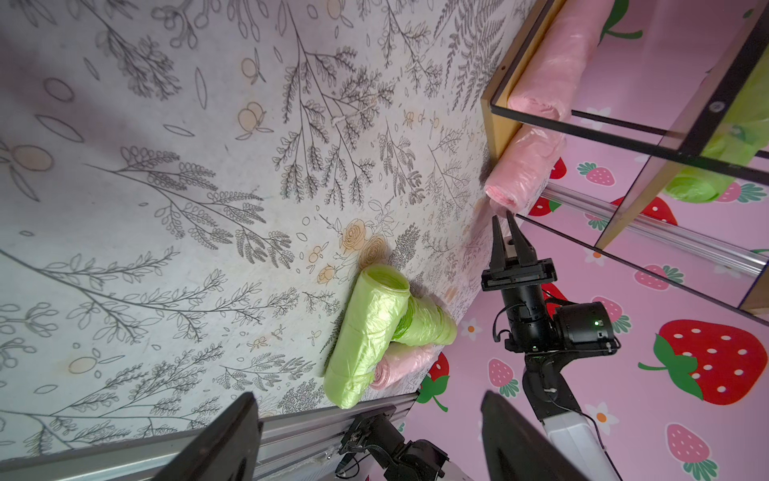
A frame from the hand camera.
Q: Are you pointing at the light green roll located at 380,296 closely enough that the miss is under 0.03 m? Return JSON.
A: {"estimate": false}
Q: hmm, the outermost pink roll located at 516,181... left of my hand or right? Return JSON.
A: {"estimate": "right"}
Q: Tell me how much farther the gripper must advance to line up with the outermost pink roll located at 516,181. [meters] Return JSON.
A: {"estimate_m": 0.288}
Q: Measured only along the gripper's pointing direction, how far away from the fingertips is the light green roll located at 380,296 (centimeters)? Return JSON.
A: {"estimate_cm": 13.1}
